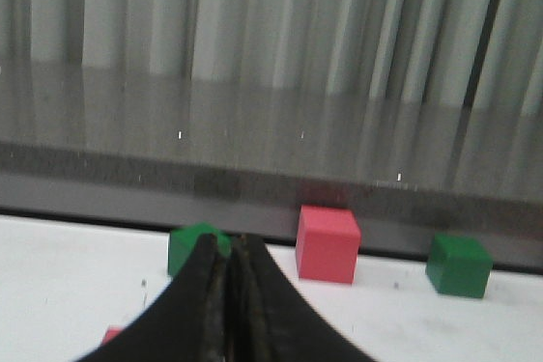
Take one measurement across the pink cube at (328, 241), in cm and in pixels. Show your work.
Real size ≈ 8.3 cm
Edge pixels: (324, 279), (332, 209)
Size in the image = √((332 - 324)² + (279 - 209)²) = 70 px
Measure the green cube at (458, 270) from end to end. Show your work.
Real size ≈ 6.6 cm
Edge pixels: (455, 294), (463, 237)
Size in the image = √((463 - 455)² + (294 - 237)²) = 58 px
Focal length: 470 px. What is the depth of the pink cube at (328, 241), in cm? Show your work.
Depth = focal length · real size / size in the image = 470 · 8.3 / 70 = 55.7 cm
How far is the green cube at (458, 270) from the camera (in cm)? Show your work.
Depth = focal length · real size / size in the image = 470 · 6.6 / 58 = 53.5 cm
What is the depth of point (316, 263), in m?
0.519
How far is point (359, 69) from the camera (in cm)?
118.5
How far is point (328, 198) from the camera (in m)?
0.574
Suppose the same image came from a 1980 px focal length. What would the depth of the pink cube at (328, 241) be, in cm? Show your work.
Depth = focal length · real size / size in the image = 1980 · 8.3 / 70 = 234.8 cm
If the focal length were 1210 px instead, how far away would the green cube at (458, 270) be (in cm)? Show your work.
Depth = focal length · real size / size in the image = 1210 · 6.6 / 58 = 137.7 cm
